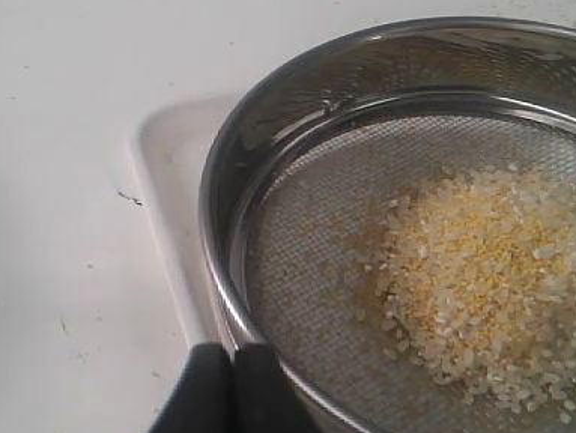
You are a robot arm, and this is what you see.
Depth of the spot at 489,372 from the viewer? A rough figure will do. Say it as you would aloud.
Ten inches
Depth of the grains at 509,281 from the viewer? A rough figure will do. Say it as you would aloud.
Eleven inches
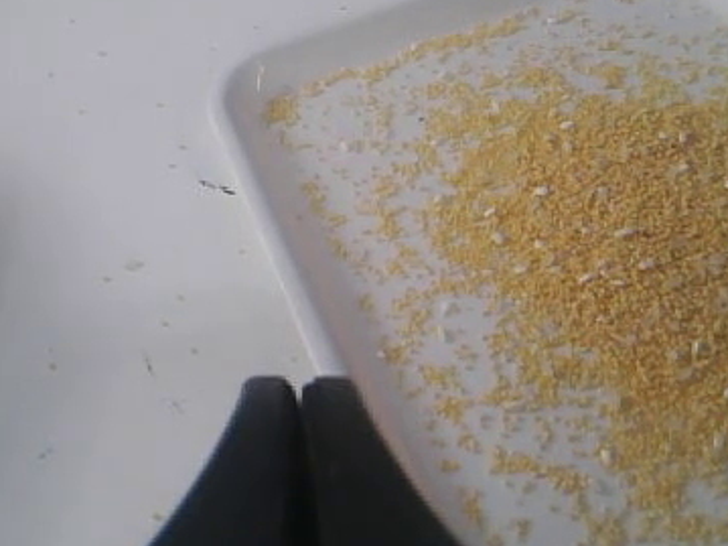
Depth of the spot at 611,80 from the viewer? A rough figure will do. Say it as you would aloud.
Thirteen inches
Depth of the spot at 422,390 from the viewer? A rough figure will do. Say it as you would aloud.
Eleven inches
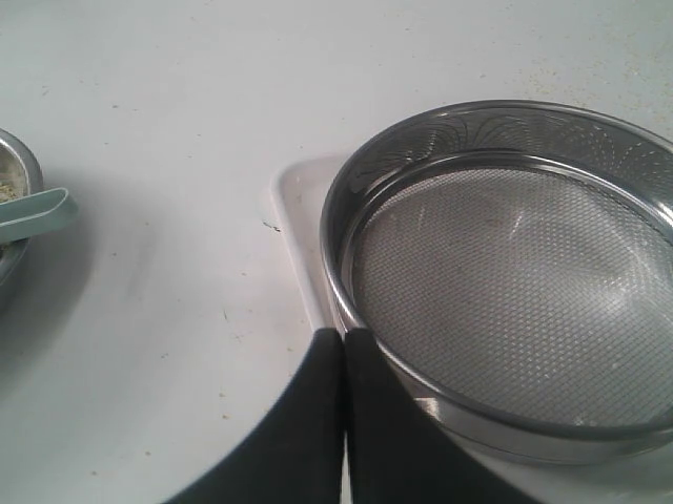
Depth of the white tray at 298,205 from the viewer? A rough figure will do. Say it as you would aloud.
Thirteen inches
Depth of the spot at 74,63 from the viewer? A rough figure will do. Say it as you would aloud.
Nineteen inches
